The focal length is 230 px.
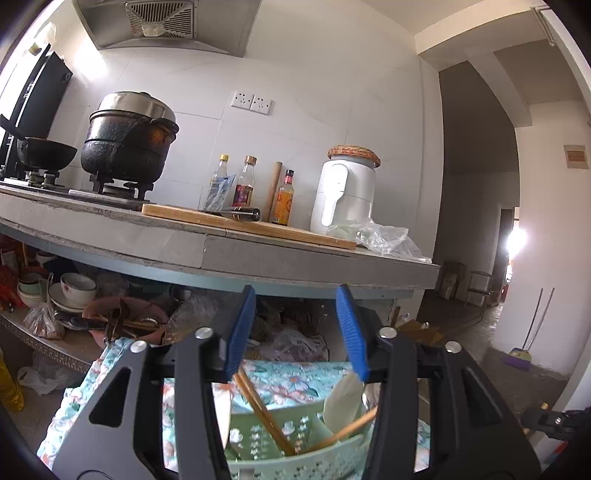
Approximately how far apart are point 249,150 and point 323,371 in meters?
0.85

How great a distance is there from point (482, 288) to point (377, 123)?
374.4 cm

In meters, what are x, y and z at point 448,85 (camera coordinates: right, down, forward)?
(2.020, -1.997, 2.004)

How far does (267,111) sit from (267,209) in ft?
1.47

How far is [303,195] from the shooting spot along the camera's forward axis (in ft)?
3.30

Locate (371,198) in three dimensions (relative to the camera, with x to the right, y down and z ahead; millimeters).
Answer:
(292, -143, 839)

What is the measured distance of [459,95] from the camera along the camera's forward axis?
209.2cm

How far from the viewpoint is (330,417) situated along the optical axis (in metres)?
0.19

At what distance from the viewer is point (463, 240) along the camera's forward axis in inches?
151.72

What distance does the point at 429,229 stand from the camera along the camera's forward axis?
1.35 meters

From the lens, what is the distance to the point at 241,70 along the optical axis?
839mm

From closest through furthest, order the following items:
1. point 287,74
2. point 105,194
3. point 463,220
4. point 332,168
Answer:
point 105,194
point 332,168
point 287,74
point 463,220

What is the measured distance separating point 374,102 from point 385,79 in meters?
0.26

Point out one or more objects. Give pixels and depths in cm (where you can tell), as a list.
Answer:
- cutting board (222, 222): 37.9 cm
- black pot (126, 144): 39.0 cm
- white spoon (344, 403): 20.5 cm
- pale green utensil basket (296, 458)
- white appliance (344, 192): 74.6 cm
- grey counter (296, 259): 40.1 cm

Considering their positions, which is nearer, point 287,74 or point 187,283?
point 187,283

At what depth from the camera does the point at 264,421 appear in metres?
0.16

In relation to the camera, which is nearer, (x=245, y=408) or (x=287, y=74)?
(x=245, y=408)

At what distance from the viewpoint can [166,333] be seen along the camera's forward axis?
0.49 m
